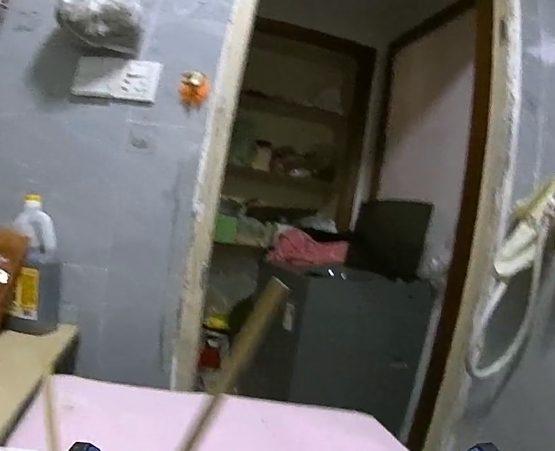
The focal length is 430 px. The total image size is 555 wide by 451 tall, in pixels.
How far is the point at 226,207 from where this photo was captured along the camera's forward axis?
2.086 m

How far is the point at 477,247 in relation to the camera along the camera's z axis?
104.5cm

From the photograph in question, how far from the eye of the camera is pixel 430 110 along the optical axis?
1.689 m

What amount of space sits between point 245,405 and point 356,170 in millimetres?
1800

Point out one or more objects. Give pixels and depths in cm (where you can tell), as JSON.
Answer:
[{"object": "open doorway", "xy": [347, 167], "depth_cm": 223.3}, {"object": "pink cloth", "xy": [319, 447], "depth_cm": 45.1}, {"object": "long-handled ladle", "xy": [189, 444]}]

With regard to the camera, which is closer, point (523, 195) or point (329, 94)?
point (523, 195)

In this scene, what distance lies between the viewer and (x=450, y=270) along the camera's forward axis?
113.4 centimetres

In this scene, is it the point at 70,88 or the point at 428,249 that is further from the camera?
the point at 428,249

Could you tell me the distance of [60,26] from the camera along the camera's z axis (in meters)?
0.759

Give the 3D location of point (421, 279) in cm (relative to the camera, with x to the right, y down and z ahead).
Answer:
(50.6, 17.5, 144.2)

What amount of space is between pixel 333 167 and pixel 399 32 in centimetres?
83.2

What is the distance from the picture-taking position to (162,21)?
2.672 ft

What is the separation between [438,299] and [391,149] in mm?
859

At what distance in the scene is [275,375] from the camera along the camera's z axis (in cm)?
139.7

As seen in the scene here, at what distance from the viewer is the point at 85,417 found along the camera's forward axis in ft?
1.376

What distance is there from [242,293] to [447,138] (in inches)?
49.07

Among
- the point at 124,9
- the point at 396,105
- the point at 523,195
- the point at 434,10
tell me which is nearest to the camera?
the point at 124,9

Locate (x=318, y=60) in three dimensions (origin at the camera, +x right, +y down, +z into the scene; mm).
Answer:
(220, -929, 2264)
